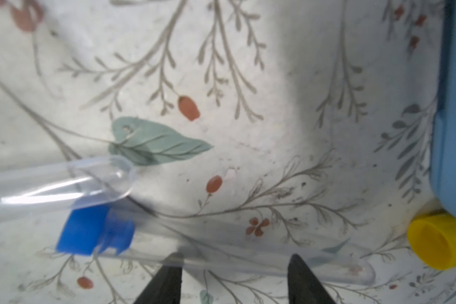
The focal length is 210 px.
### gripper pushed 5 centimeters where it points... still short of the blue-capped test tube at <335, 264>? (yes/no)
no

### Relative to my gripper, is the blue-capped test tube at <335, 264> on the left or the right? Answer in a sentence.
For alignment with the blue-capped test tube at <335, 264>, the direction of travel is right.

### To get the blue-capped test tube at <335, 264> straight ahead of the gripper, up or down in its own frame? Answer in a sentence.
For pointing at the blue-capped test tube at <335, 264>, the required vertical shift in the gripper's frame is down.

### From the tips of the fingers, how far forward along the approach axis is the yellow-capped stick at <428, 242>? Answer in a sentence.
For the fingertips to be even with the yellow-capped stick at <428, 242>, the arm must advance 0.021 meters.

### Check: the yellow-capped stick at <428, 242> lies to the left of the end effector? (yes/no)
no

